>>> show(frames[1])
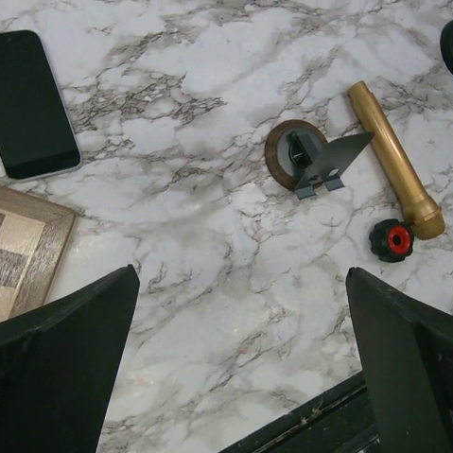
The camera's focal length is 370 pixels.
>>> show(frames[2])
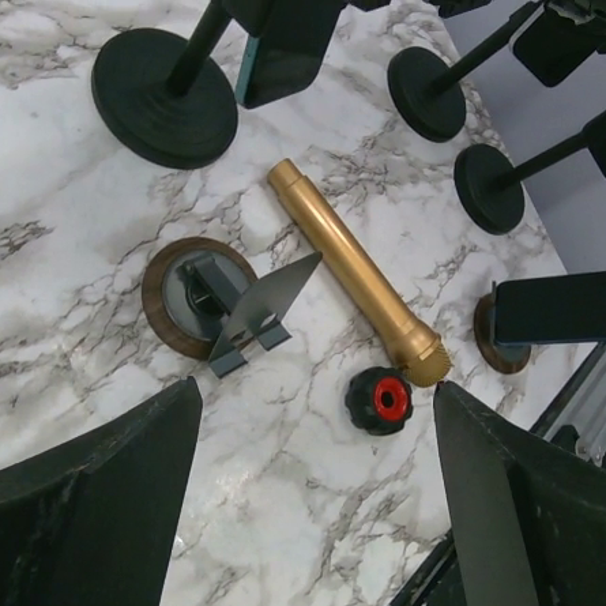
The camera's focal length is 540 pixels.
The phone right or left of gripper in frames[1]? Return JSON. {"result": "left"}
